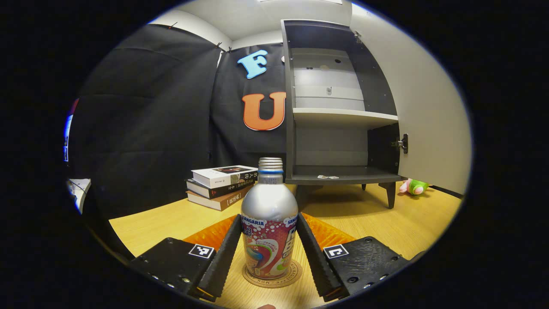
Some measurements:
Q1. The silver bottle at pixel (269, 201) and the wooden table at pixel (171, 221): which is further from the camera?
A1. The more distant is the wooden table.

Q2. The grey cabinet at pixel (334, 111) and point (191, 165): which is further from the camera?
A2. The more distant is point (191, 165).

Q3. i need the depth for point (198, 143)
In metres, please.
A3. I'd say 0.797m.

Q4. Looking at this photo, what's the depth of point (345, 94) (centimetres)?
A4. It's roughly 52.8cm from the lens.

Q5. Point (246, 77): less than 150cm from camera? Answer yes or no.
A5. yes

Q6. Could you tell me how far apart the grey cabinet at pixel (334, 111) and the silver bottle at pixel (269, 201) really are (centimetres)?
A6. About 29.8cm apart.

